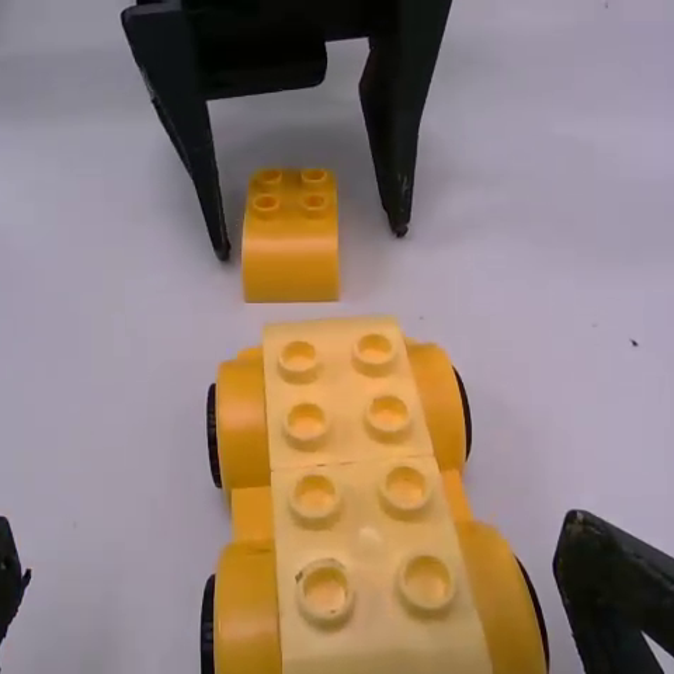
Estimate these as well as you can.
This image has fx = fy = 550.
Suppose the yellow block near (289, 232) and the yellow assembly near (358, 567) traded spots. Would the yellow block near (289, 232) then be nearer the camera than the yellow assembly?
Yes.

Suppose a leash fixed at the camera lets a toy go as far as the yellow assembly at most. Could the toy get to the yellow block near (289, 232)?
No.

